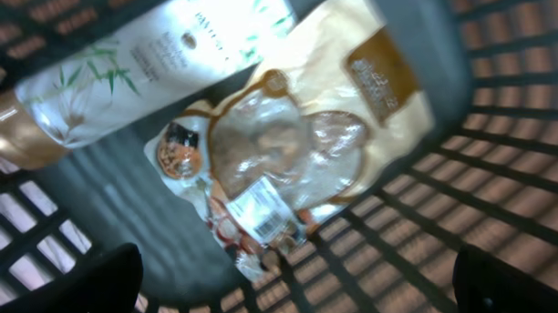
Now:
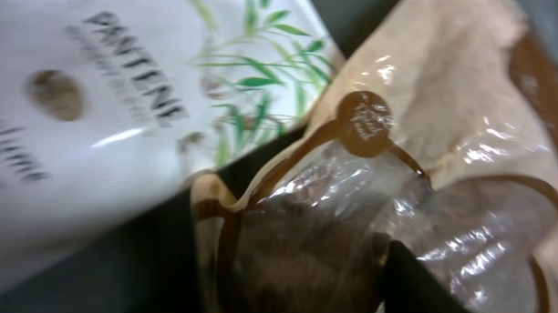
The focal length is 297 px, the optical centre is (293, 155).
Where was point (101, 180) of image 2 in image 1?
[200, 69]
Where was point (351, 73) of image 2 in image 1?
[296, 35]
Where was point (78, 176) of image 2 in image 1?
[194, 66]
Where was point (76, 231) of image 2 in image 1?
[191, 85]
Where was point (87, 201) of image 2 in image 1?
[196, 75]
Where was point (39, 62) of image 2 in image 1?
[183, 30]
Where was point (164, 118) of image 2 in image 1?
[219, 50]
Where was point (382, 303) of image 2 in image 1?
on the gripper
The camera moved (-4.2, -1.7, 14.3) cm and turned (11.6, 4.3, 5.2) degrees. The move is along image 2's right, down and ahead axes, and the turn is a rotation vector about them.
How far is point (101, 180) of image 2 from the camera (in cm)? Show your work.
Match in image 1: (200, 69)
Lens distortion: small
Corrected for the turn = (200, 69) rotated by (-11.6, -4.3, -5.2) degrees = (174, 139)
Disparity in x = 174 - 101 = 73 px
Pixels from centre = 174 - 293 = -119 px
Depth = (focal length * move right - pixels from centre * move ahead) / disparity = (297 * (-4.2) - (-119) * 14.3) / 73 = (-1247.4 - (-1701.7)) / 73 = 454.3 / 73 = 6.2 cm
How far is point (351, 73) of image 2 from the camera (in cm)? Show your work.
Match in image 1: (296, 35)
Lens distortion: small
Corrected for the turn = (296, 35) rotated by (-11.6, -4.3, -5.2) degrees = (266, 101)
Disparity in x = 266 - 351 = -85 px
Pixels from centre = 266 - 293 = -27 px
Depth = (focal length * move right - pixels from centre * move ahead) / disparity = (297 * (-4.2) - (-27) * 14.3) / (-85) = (-1247.4 - (-386.1)) / (-85) = -861.3 / (-85) = 10.1 cm
